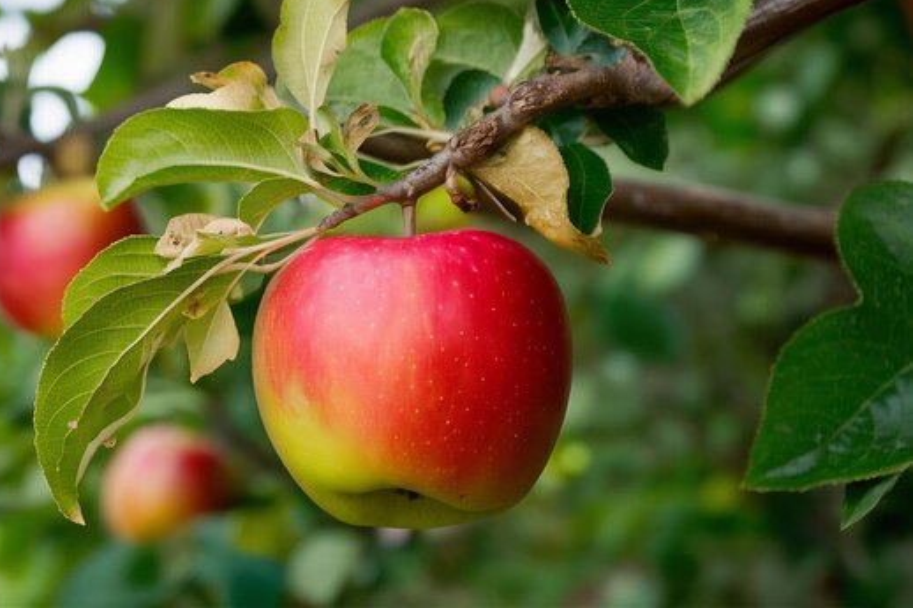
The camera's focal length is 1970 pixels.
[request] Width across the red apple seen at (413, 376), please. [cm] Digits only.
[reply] 7.9
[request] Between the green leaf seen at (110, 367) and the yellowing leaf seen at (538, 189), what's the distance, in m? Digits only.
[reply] 0.114
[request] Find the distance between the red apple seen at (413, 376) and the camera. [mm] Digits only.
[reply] 488
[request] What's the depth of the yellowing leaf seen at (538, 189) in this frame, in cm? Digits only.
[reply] 47.3
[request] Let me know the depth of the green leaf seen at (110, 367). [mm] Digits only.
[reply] 486
